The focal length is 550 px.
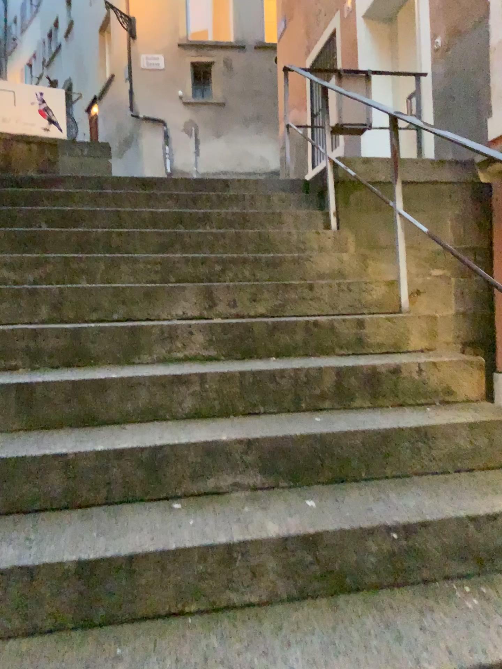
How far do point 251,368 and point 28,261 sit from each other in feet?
4.90

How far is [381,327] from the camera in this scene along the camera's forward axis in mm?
2482

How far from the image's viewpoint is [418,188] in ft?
12.6

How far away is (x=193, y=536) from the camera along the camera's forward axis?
1.34 metres

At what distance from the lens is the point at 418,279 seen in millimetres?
3564

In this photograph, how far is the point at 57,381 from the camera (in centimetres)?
189

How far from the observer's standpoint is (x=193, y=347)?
221 cm

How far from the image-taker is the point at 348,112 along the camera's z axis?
4684mm

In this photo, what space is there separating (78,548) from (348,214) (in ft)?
9.56

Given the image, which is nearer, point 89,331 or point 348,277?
point 89,331

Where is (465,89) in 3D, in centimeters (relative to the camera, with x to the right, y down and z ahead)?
(157, -174, 404)

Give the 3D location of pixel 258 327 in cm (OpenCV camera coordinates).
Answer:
(4, 0, 237)

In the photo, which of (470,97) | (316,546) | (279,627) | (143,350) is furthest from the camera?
(470,97)

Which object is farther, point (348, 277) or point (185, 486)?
point (348, 277)

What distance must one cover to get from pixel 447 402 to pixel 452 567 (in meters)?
0.73

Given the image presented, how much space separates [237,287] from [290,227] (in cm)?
93

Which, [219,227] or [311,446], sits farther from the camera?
[219,227]

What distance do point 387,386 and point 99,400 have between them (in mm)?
1036

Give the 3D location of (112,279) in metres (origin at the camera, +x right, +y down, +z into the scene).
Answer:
(-0.66, -0.23, 2.67)

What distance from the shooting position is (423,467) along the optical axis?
1.74 m

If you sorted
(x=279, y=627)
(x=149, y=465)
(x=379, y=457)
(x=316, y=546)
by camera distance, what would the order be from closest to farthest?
(x=279, y=627)
(x=316, y=546)
(x=149, y=465)
(x=379, y=457)

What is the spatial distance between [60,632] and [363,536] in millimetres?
735

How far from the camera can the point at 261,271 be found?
2.89 m
